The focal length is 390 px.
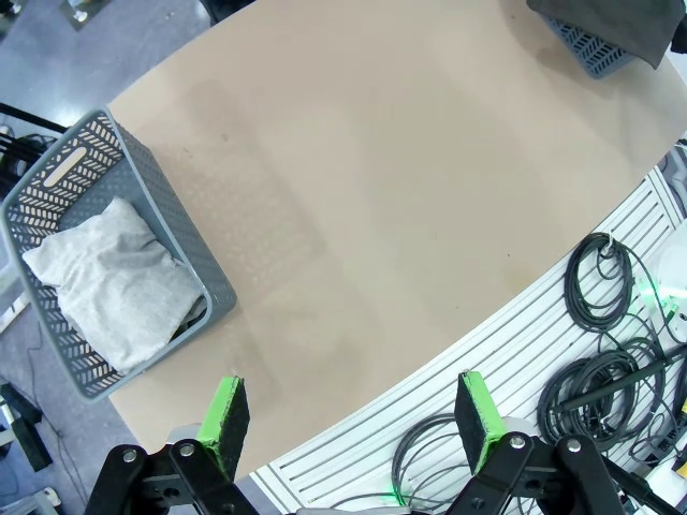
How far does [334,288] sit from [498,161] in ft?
0.936

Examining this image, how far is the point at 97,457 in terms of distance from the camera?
1363 millimetres

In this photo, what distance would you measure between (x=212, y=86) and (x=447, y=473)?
753 mm

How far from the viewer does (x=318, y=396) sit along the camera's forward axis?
488 millimetres

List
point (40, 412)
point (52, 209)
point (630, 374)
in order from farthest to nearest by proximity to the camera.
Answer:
point (40, 412)
point (630, 374)
point (52, 209)

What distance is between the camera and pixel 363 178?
50.0cm

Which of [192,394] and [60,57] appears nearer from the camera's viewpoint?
[192,394]

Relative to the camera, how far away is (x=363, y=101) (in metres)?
0.505

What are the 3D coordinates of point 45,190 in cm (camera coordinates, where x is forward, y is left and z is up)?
(42.8, 41.7, 9.8)

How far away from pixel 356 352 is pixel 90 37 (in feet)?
6.786

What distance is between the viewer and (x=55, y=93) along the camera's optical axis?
56.94 inches

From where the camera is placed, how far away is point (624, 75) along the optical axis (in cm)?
50.2

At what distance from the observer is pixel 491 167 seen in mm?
498

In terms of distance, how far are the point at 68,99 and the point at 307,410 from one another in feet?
6.172

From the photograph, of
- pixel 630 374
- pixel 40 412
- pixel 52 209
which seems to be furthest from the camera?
pixel 40 412

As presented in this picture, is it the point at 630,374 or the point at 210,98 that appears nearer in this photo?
the point at 210,98

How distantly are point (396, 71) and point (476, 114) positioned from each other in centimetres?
12.8

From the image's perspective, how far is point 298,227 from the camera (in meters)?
0.499

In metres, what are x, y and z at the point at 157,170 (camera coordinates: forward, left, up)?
(0.480, 0.252, 0.123)

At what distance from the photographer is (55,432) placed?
4.506 ft

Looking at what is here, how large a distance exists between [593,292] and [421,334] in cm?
39.5

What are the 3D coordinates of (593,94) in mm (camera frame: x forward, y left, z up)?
(501, -411, 270)
